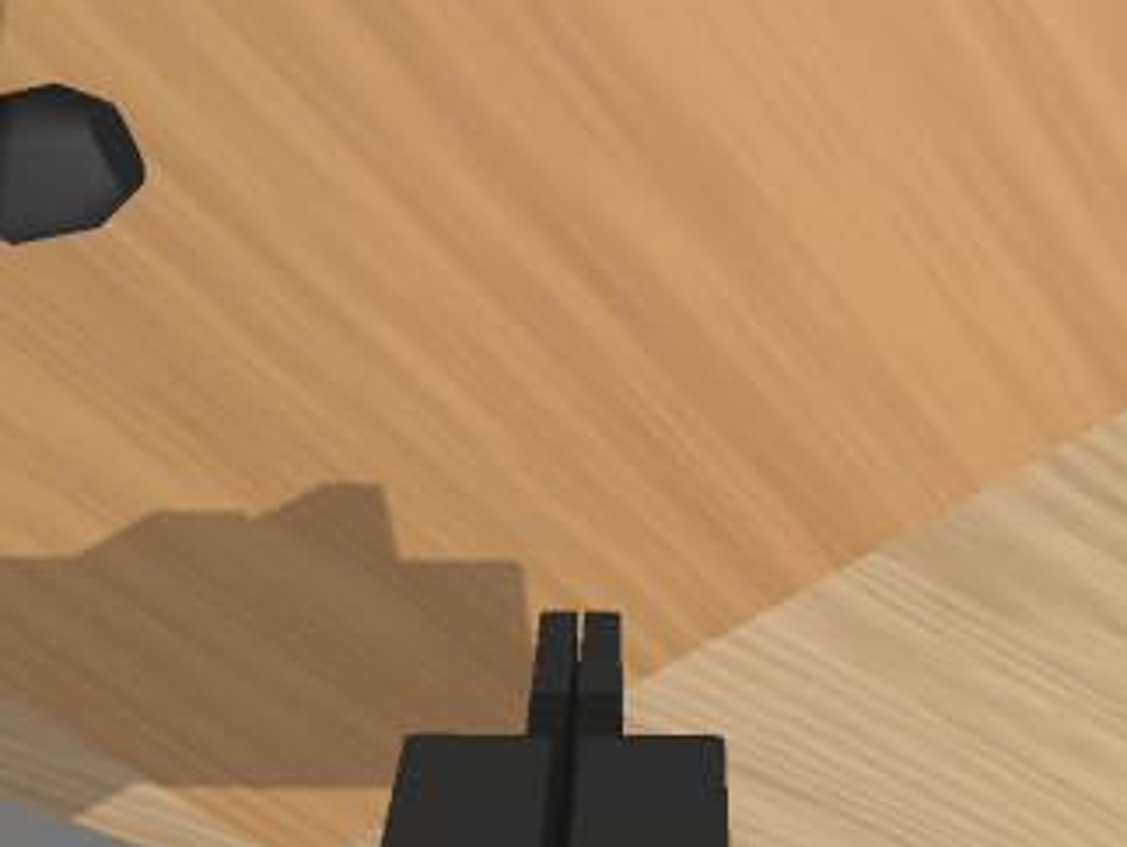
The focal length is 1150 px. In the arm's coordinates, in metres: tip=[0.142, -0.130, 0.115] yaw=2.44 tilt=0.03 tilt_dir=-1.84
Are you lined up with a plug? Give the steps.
Plug: pixel (5, 169)
Going straight down, the gripper lands at: (610, 404)
Offset right in the picture: about -0.074 m
Offset up in the picture: about 0.042 m
Picture right, in the arm's axes = (cos(yaw), sin(yaw)) = (cos(2.44), sin(2.44)) = (-0.764, 0.645)
Picture up, in the arm's axes = (-sin(yaw), cos(yaw)) = (-0.645, -0.764)
Move = offset right * picture right + offset up * picture up = -0.074 * (-0.764, 0.645) + 0.042 * (-0.645, -0.764) = (0.029, -0.080) m
New position = tip + move = (0.142, -0.130) + (0.029, -0.080) = (0.171, -0.210) m
Distance to move = sqrt(0.029^2 + (-0.080)^2) = 0.085 m
Lined up (within 0.02 m)? 0.085 >= 0.02, so no
